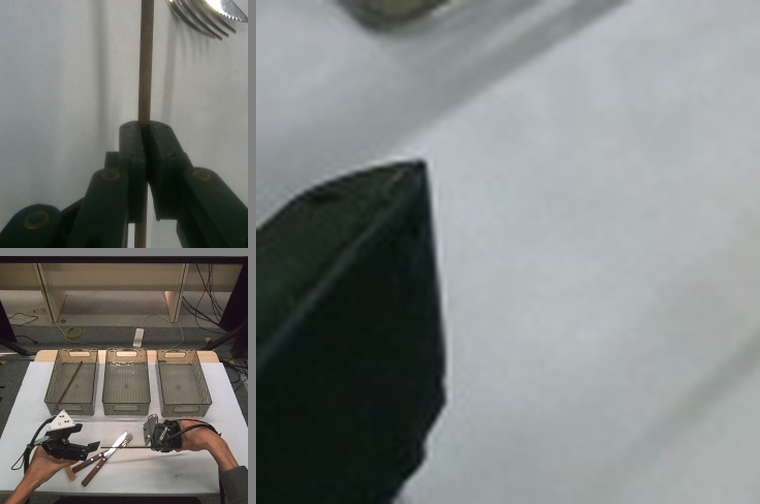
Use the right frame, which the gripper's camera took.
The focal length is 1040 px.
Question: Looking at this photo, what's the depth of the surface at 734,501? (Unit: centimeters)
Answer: About 18.8 cm.

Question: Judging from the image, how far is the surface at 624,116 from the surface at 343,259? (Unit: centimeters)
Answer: Around 15.2 cm.

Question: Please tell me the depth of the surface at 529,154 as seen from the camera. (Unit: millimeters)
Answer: 226 mm from the camera.

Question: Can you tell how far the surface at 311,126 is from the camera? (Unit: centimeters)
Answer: Looks like 23.2 cm.

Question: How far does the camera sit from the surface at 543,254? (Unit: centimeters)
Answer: It's about 21.4 cm away.

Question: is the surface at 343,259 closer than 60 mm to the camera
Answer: no

